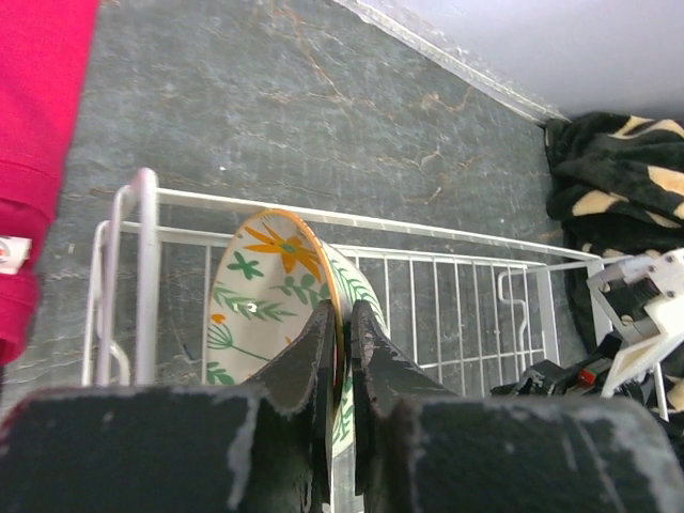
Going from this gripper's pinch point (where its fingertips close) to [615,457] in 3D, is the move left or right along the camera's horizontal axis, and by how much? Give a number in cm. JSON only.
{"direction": "right", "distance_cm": 2.2}

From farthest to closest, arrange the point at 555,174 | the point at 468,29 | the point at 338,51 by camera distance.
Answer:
1. the point at 555,174
2. the point at 468,29
3. the point at 338,51

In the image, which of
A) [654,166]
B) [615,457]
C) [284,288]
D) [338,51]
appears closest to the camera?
[615,457]

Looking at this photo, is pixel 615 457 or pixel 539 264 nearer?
pixel 615 457

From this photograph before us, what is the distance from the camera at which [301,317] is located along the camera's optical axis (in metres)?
0.193

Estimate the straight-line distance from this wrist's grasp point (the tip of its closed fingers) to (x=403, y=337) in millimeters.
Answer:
231

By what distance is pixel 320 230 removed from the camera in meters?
0.332

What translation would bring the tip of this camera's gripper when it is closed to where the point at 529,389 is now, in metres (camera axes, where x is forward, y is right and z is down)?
(0.082, 0.103, 0.055)

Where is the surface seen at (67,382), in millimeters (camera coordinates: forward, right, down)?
(219, -149, 67)

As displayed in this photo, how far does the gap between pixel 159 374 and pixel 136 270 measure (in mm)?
63

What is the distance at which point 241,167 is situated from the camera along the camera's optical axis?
11.78 inches

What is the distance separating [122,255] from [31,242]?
0.052 meters

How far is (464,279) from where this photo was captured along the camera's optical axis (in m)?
0.431

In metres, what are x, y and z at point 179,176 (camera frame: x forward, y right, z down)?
(0.271, -0.111, -0.052)

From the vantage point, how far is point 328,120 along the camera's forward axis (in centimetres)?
35.6

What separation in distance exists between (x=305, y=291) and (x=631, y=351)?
0.614ft

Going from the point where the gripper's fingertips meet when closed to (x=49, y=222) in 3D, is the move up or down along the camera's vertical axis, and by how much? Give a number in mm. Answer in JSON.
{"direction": "up", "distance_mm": 37}

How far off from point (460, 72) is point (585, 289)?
31.4 centimetres

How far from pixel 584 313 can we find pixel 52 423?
606 mm

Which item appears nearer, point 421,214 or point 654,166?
point 421,214

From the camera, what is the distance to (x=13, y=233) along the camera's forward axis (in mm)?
200

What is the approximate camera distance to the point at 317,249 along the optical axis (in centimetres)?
15.1

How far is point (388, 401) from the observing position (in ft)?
0.219

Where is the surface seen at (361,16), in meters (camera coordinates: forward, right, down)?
(0.399, 0.013, -0.231)

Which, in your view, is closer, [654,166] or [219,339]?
[219,339]

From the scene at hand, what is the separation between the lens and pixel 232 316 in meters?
0.203

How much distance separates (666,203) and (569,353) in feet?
0.694
